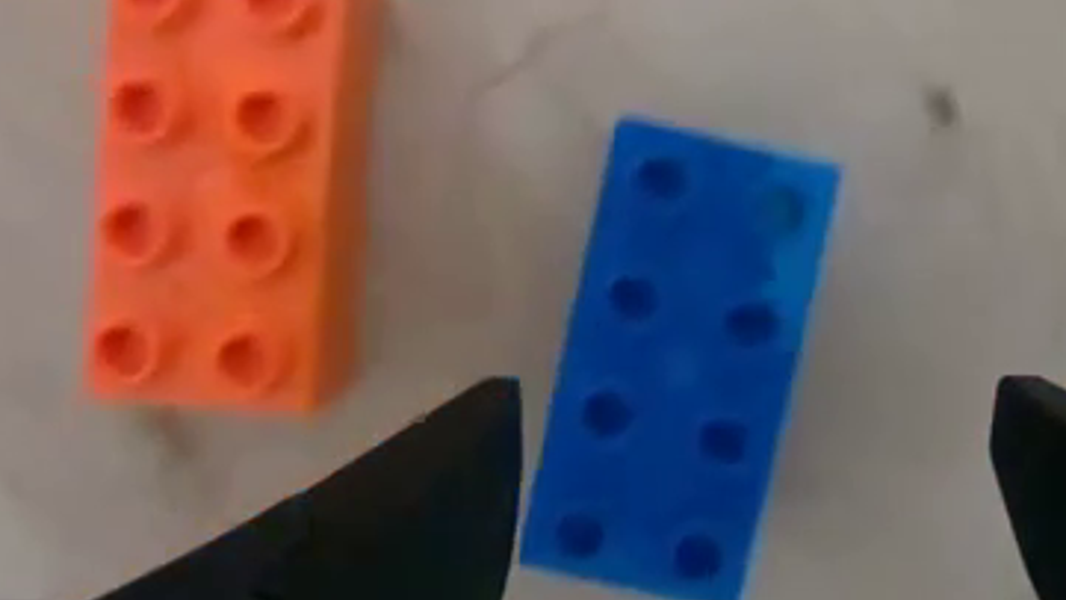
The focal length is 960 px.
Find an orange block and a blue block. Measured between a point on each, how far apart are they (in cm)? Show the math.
Orange block: at (225, 172), depth ~ 12.2 cm
Blue block: at (686, 356), depth ~ 12.2 cm
Offset in the image plane ~ 6.3 cm
Depth offset = 12.2 - 12.2 = 0.0 cm
Distance = sqrt(offset in the image plane**2 + depth offset**2) = sqrt(6.3**2 + 0.0**2) = 6.3 cm
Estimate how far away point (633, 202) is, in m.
0.121
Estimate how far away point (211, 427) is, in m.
0.143
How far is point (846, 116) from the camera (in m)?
0.143
